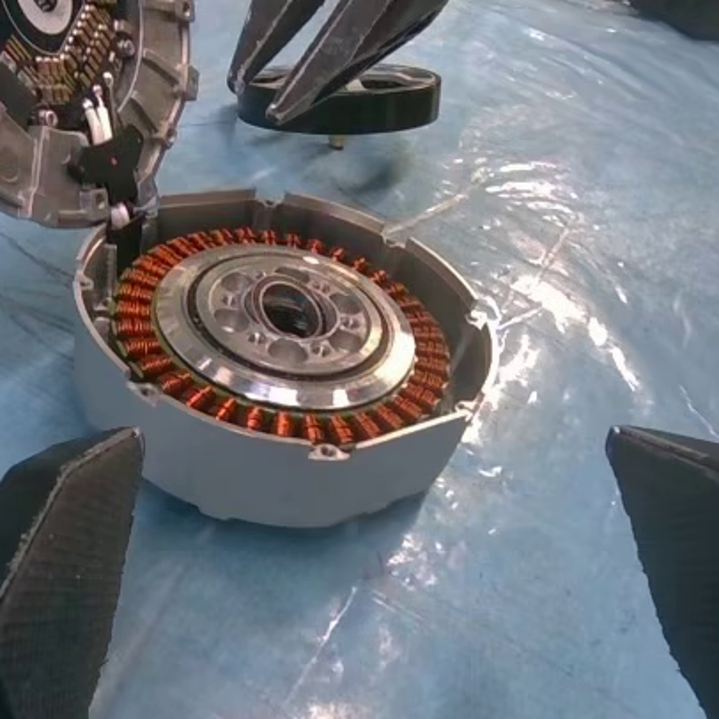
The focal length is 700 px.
Prompt: Cropping steadily from the left border, which object starts losing pixels first: the shallow round silver motor housing at pixel (x=259, y=351) or the lid at pixel (x=4, y=73)?
1) the lid 2) the shallow round silver motor housing
Response: 1) the lid

Prompt: To slide the shallow round silver motor housing at pixel (x=259, y=351) away from the lid at pixel (x=4, y=73), which way should I push it, right or left, from the camera's view?
1) left 2) right
Response: 2) right

